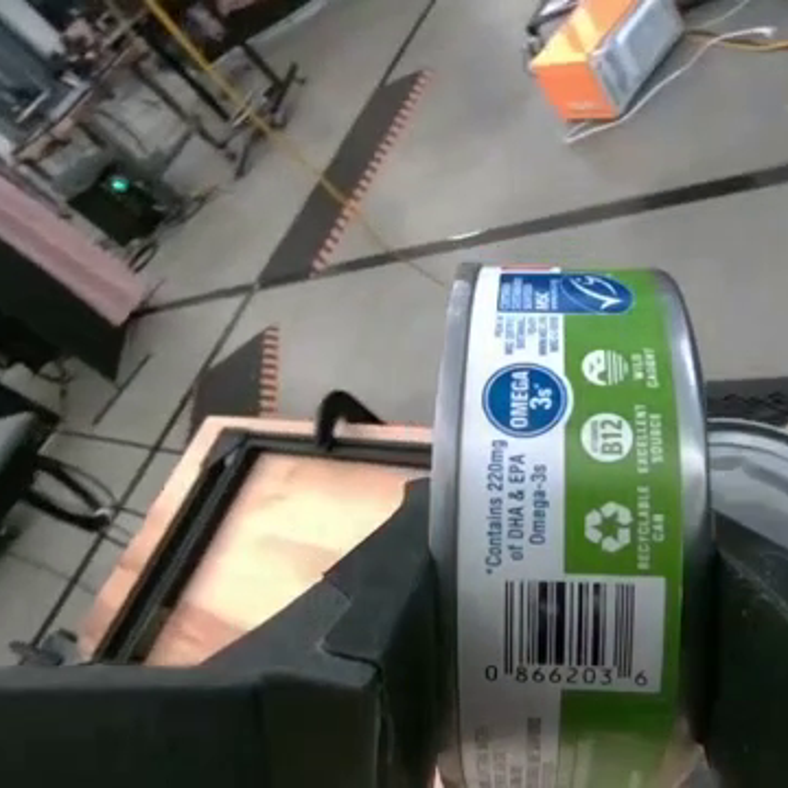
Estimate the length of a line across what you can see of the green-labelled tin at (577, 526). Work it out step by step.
Physical span ≈ 3.3 cm
Edges: (432, 526), (710, 526)
Span in the image = 710 − 432 = 278 px
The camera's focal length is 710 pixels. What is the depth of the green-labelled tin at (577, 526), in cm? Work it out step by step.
Depth = focal length × physical span / span in the image = 710 × 3.3 / 278 = 8.4 cm
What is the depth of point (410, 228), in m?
2.90
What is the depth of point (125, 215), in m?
4.78
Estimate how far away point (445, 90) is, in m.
3.50
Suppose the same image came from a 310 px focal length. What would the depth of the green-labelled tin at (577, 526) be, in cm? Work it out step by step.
Depth = focal length × physical span / span in the image = 310 × 3.3 / 278 = 3.7 cm
